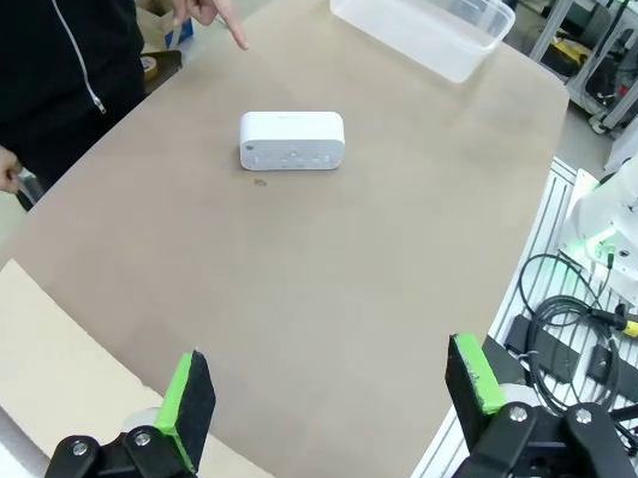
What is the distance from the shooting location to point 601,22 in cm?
187.0

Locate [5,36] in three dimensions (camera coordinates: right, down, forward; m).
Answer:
(-0.435, -0.280, 0.444)

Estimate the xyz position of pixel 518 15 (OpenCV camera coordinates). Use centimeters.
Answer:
(125.7, -138.4, 226.6)

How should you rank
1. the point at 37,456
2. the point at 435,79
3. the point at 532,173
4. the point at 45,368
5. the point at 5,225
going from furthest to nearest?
1. the point at 5,225
2. the point at 435,79
3. the point at 532,173
4. the point at 37,456
5. the point at 45,368

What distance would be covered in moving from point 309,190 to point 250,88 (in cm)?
20.6

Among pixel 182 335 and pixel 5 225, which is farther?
pixel 5 225

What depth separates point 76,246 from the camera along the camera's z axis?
19.82 inches

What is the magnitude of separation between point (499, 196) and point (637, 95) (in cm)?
173.8

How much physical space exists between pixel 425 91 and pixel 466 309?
0.37 metres

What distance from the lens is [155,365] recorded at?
45.7 centimetres

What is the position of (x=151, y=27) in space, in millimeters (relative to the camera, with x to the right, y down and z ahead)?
(-787, -1004, 1788)

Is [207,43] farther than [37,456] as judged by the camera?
Yes

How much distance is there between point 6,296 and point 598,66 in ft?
8.22

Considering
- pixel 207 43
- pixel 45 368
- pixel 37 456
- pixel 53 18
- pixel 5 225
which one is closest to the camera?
pixel 45 368

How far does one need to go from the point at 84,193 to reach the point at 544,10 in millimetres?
2948

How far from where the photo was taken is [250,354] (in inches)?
18.83

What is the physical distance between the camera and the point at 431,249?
1.850 feet

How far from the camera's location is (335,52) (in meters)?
0.71

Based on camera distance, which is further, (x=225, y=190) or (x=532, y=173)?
(x=532, y=173)

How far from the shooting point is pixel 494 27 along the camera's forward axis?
0.72 meters

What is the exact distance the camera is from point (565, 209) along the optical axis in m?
0.82

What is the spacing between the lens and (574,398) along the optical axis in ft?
2.09

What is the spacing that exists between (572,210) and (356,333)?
0.60 m
